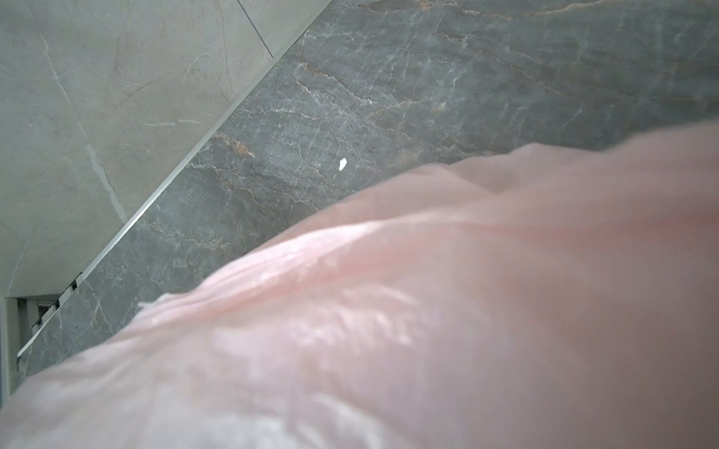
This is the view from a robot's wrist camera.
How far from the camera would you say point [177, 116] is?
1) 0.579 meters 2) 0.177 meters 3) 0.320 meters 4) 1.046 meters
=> 3
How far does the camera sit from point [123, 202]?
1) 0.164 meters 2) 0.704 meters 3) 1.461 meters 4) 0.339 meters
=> 4
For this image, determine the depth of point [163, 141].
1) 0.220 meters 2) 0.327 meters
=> 2
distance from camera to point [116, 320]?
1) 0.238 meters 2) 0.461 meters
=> 1
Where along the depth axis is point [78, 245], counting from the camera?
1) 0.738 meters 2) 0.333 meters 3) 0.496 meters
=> 2
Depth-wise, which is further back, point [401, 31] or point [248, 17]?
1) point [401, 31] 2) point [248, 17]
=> 2
